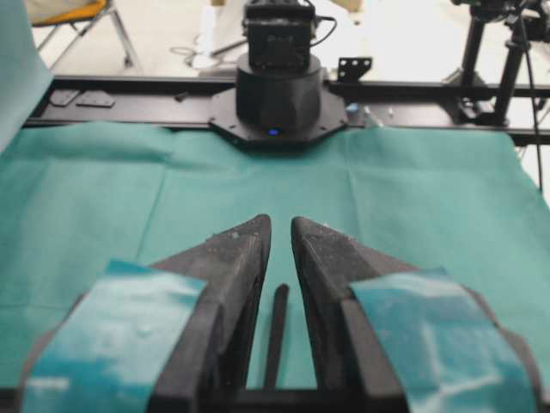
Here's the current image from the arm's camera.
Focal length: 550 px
Input: Nearer to camera: the spot at [37, 90], or the Velcro near [276, 335]?
Output: Velcro near [276, 335]
Input: Between the spot at [252, 93] and the spot at [343, 85], which is further from where the shot was taken?
Output: spot at [343, 85]
Input: Answer this for the image: the spot at [210, 118] closer to the camera than the spot at [161, 64]? (yes/no)
Output: yes
Input: Check: the spot at [531, 261] nearer than 730 mm to camera? (yes/no)
Output: yes
Input: Distance of the spot at [378, 27] from the lens? (in millimetres) Number only.
Output: 2950
Input: how far the spot at [210, 118] from the Velcro near [276, 335]
(in millimetres) Number only.
Output: 397
Input: If I drew a straight line from the spot at [378, 27] to the spot at [37, 90], how long would it be? (in millimetres) Number only.
Output: 2433
